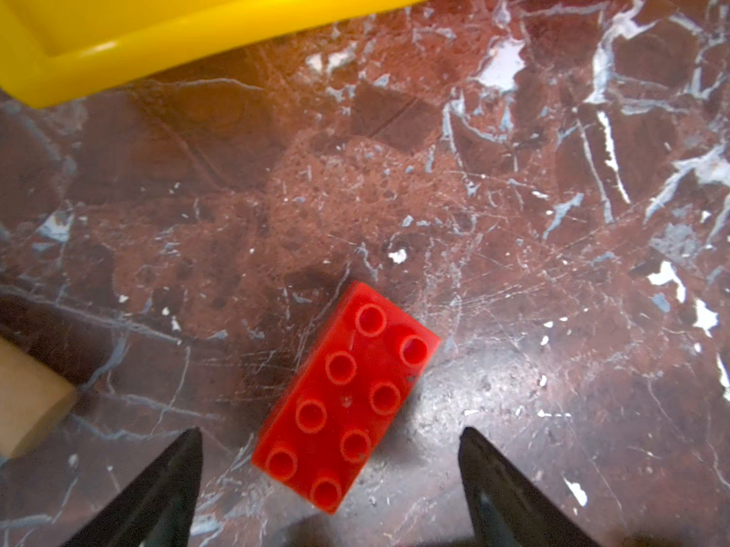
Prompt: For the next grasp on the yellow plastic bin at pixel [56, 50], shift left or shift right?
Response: Left

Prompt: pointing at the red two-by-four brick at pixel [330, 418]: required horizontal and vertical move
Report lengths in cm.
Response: 0.1 centimetres to the right, 0.6 centimetres up

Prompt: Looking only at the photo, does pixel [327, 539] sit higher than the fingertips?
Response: No

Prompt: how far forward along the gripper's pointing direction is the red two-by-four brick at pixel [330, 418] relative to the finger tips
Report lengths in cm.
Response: ~0.6 centimetres

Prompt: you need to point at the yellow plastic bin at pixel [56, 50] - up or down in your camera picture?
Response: Up

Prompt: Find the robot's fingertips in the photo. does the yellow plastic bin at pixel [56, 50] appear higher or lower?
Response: Higher

